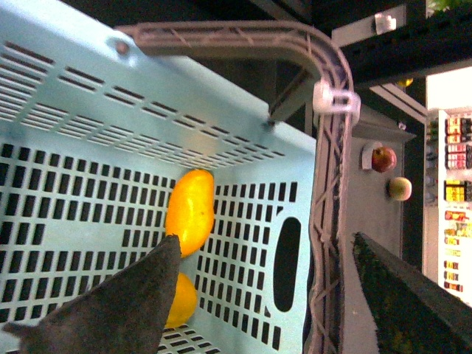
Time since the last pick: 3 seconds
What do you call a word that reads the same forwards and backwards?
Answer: A palindrome
How far does the oblong orange-yellow mango near (189, 210) sit to either side of the jaws? A rough figure will do. Don't use digits.
Answer: left by sixty-six millimetres
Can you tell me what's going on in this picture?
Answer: A close-up view looks into a pale slotted plastic basket holding rounded orange-yellow items, with dark gripper parts at the lower edge and some colourful things in the background.
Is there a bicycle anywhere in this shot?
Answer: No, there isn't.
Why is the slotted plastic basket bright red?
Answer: The basket isn't red; it's a pale bluish-white.
How far in front of the tool tip does the oblong orange-yellow mango near (189, 210) sit along the approach axis, ignoring sideways offset? A rough figure will do. Don't use digits.
Answer: two hundred twenty-six millimetres
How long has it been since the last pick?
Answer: 3 seconds
